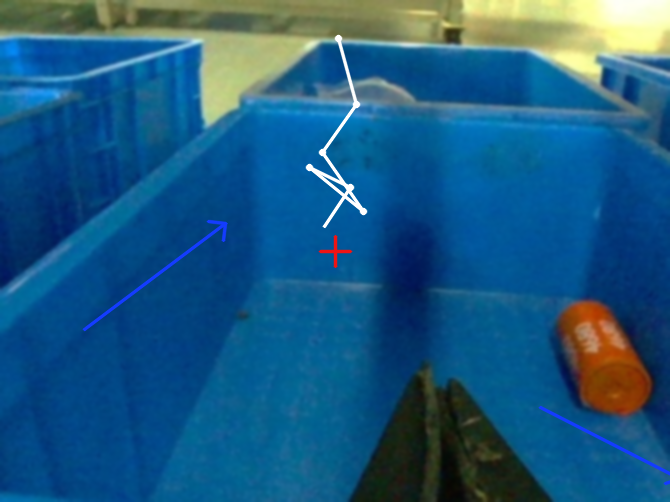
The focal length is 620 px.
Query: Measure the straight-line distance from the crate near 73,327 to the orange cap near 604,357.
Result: roughly 32.5 cm
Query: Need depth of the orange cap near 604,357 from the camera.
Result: roughly 40.2 cm
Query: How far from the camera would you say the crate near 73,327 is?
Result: roughly 24.0 cm
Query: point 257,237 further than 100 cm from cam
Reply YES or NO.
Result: NO
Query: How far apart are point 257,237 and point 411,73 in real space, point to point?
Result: roughly 51.8 cm
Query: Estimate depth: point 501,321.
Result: roughly 51.2 cm
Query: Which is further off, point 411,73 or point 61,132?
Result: point 411,73
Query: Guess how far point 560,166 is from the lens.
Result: roughly 50.1 cm
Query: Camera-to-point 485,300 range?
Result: roughly 54.0 cm
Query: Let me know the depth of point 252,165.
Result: roughly 51.5 cm
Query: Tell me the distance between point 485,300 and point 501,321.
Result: roughly 3.3 cm
